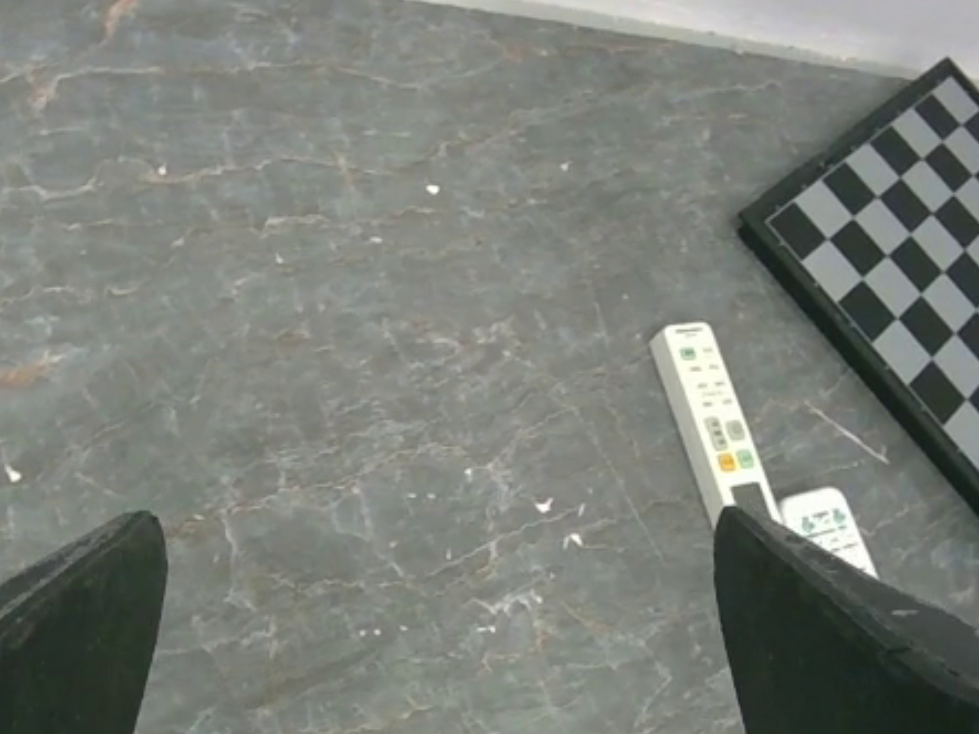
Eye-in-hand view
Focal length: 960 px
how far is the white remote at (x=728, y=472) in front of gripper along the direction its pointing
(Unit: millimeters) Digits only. 242
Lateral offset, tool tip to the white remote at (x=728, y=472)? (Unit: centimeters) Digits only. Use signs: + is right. +16.4
